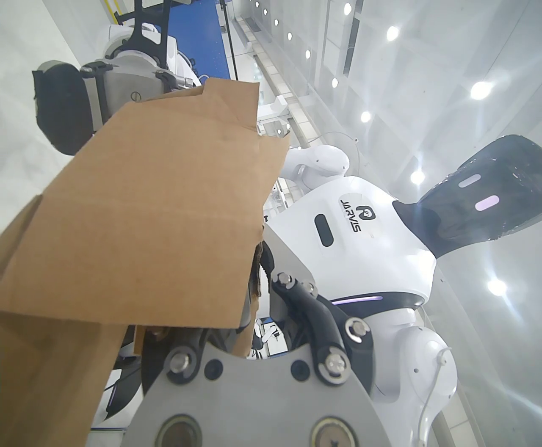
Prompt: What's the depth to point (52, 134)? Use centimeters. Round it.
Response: 14 centimeters or so.

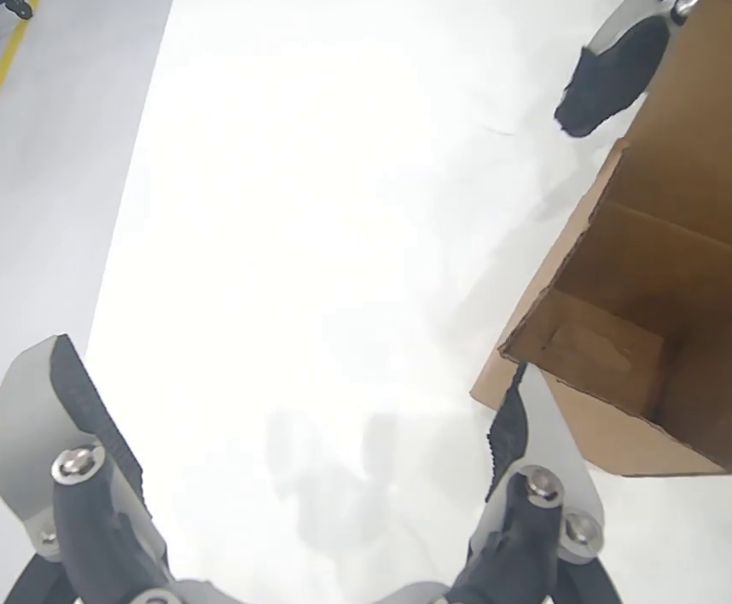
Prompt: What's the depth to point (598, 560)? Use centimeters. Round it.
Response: 8 centimeters or so.

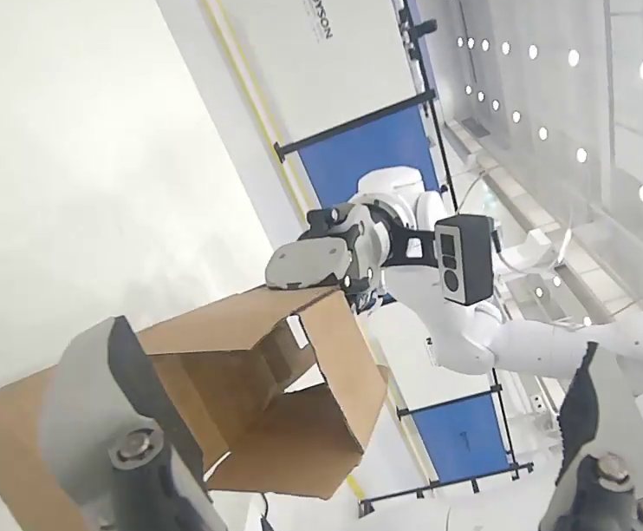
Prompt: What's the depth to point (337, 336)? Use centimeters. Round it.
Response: 24 centimeters or so.

